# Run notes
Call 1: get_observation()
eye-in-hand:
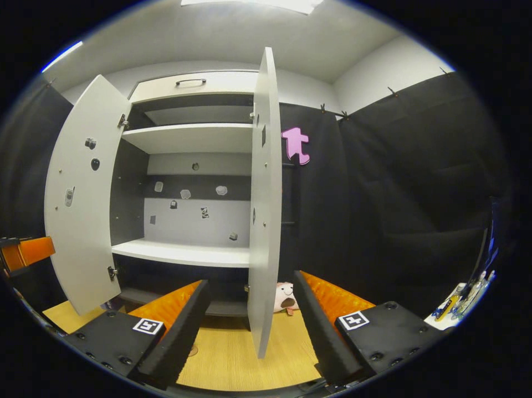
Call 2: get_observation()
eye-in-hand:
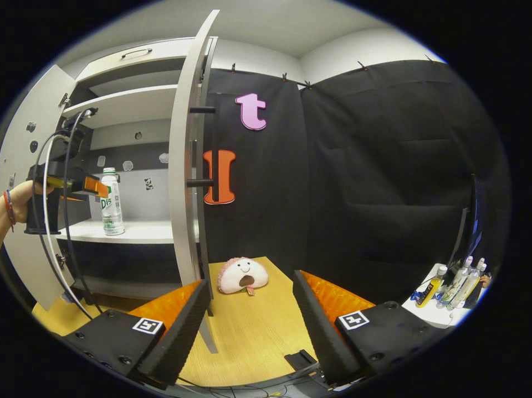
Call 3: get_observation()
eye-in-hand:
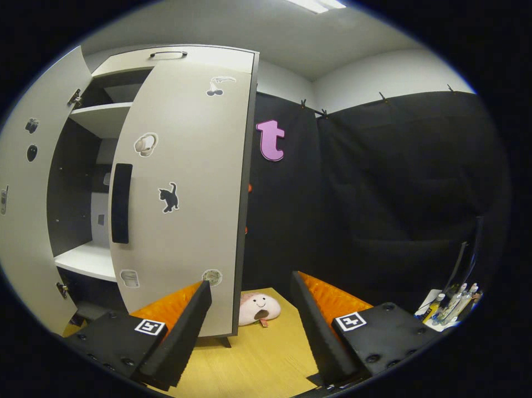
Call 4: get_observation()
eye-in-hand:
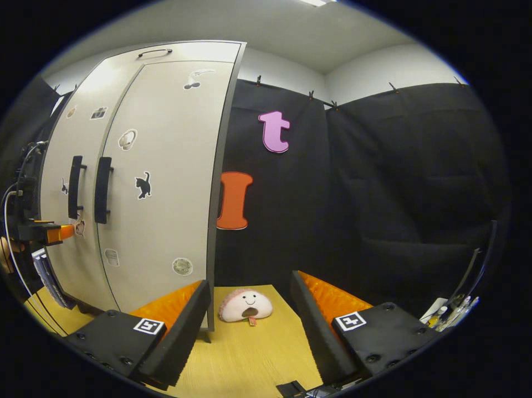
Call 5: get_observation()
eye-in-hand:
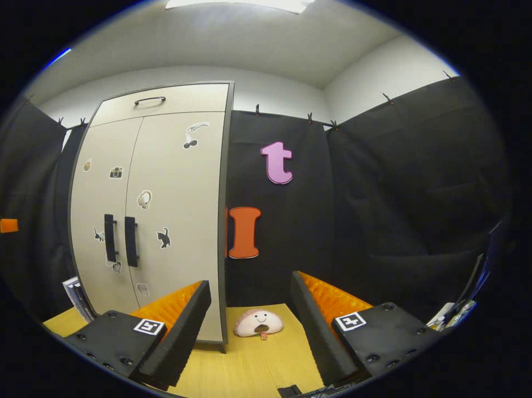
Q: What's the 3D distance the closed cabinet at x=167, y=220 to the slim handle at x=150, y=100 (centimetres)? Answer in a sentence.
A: As the crow flies, the closed cabinet at x=167, y=220 to the slim handle at x=150, y=100 is 44.9 centimeters.
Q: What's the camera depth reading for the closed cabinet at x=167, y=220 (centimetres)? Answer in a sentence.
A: The scene depth at the closed cabinet at x=167, y=220 is 36.8 centimeters.
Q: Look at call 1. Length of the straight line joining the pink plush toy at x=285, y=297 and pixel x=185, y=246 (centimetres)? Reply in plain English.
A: Straight-line distance, the pink plush toy at x=285, y=297 to pixel x=185, y=246: 50.7 centimeters.
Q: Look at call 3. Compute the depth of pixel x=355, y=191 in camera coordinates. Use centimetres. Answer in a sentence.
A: Seen from the camera, pixel x=355, y=191 lies at a depth of 103.7 centimeters.
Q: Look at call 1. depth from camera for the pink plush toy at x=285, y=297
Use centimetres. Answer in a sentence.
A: The estimated depth of the pink plush toy at x=285, y=297 from the camera is 67.4 centimeters.
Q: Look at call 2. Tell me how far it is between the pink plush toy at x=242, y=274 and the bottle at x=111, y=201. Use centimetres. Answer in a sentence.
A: The segment joining the pink plush toy at x=242, y=274 and the bottle at x=111, y=201 has a length of 57.0 centimeters.
